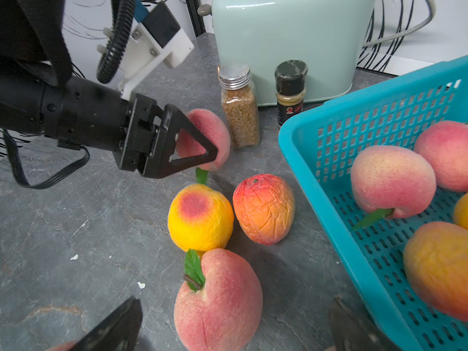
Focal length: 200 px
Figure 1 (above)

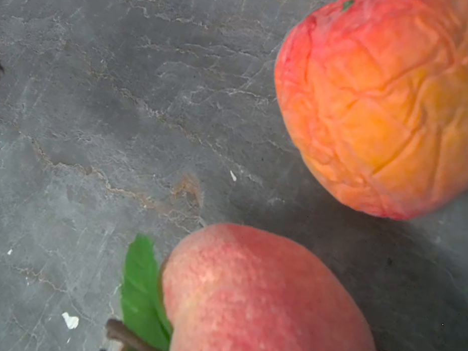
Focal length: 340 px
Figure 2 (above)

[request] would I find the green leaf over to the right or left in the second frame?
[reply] Left
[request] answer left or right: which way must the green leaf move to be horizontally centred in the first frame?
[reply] Left
